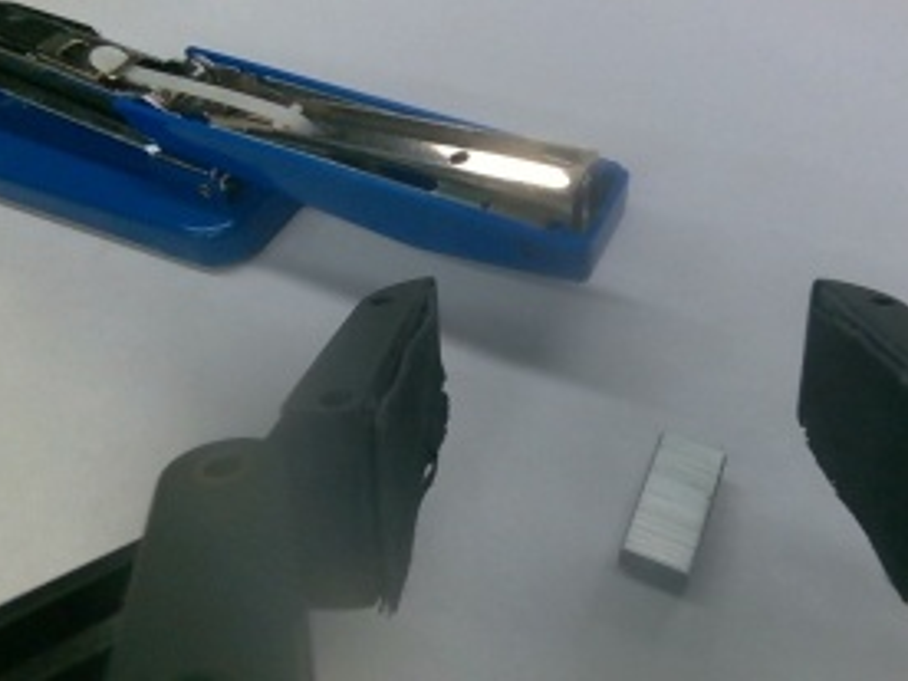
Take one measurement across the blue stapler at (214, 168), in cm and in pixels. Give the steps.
True span ≈ 4.8 cm
Edge pixels: (187, 261), (246, 63)
Span in the image = √((246 - 187)² + (261 - 63)²) = 207 px
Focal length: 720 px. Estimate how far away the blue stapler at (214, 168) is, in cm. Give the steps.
Distance = focal length × true span / span in the image = 720 × 4.8 / 207 = 16.7 cm
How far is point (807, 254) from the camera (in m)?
0.175
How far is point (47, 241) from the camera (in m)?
0.173
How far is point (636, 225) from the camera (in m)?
0.180
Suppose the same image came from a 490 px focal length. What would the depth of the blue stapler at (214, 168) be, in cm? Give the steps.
Distance = focal length × true span / span in the image = 490 × 4.8 / 207 = 11.4 cm
